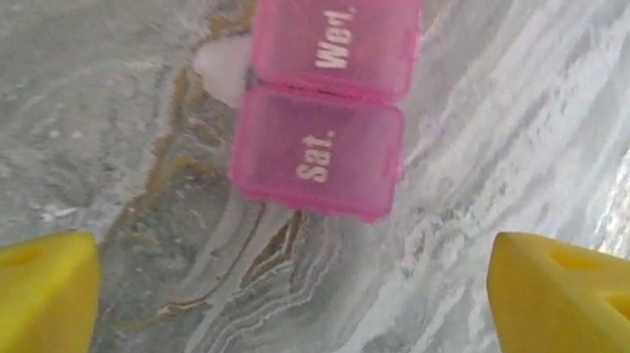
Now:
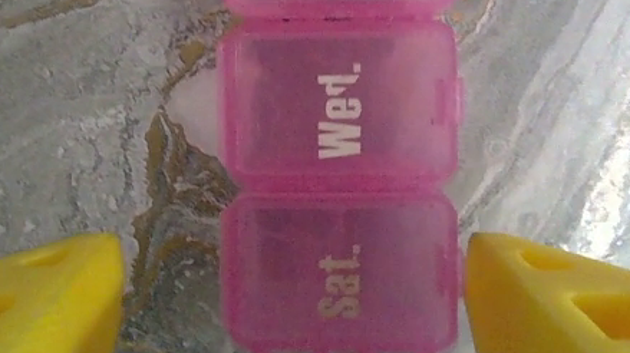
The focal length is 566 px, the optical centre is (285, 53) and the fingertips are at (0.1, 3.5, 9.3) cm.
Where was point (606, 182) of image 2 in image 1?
[507, 162]
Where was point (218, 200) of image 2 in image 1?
[219, 134]
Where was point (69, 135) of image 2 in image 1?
[118, 71]
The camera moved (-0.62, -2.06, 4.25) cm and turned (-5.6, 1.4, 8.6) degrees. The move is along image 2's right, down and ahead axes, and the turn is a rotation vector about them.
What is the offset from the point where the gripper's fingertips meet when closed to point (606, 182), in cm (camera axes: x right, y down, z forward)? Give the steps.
In image 1: (507, 162)
Lens distortion: small
Corrected for the turn = (507, 162) rotated by (5.6, -1.4, -8.6) degrees = (498, 72)
Shift in y = 72 − 182 = -110 px
Pixels from centre = 72 − 53 = 19 px
Depth = (focal length × move down − pixels from centre × move ahead) ÷ shift = (566 × (-2.06) − 19 × 4.25) ÷ (-110) = (-1165.96 − 80.75) ÷ (-110) = -1246.71 ÷ (-110) = 11.3 cm
Right of the camera = (x − centre x) × depth ÷ focal length = (606 − 285) × 11.3 ÷ 566 = 6.4 cm
Down from the camera = (y − centre y) × depth ÷ focal length = (182 − 53) × 11.3 ÷ 566 = 2.6 cm
Offset = (right, down, depth) − fingertips = (6.4, 2.6, 11.3) − (0.1, 3.5, 9.3) = (6.3, -0.9, 2.0) cm
Between the fingers? no
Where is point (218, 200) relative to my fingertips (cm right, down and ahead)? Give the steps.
In image 1: (219, 134)
Lens distortion: small
Corrected for the turn = (219, 134) rotated by (5.6, -1.4, -8.6) degrees = (214, 88)
Shift in y = 88 − 200 = -112 px
Pixels from centre = 88 − 53 = 35 px
Depth = (focal length × move down − pixels from centre × move ahead) ÷ shift = (566 × (-2.06) − 35 × 4.25) ÷ (-112) = (-1165.96 − 148.75) ÷ (-112) = -1314.71 ÷ (-112) = 11.7 cm
Right of the camera = (x − centre x) × depth ÷ focal length = (218 − 285) × 11.7 ÷ 566 = -1.4 cm
Down from the camera = (y − centre y) × depth ÷ focal length = (200 − 53) × 11.7 ÷ 566 = 3.0 cm
Offset = (right, down, depth) − fingertips = (-1.4, 3.0, 11.7) − (0.1, 3.5, 9.3) = (-1.5, -0.5, 2.4) cm
Between the fingers? no
